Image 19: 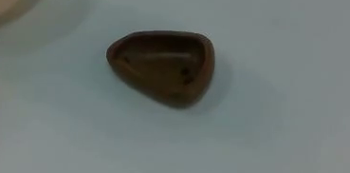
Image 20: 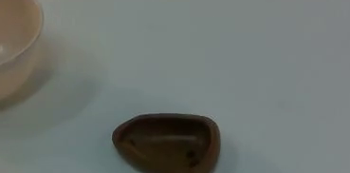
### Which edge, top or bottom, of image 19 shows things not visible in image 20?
Bottom.

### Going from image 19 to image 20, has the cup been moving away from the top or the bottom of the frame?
The top.

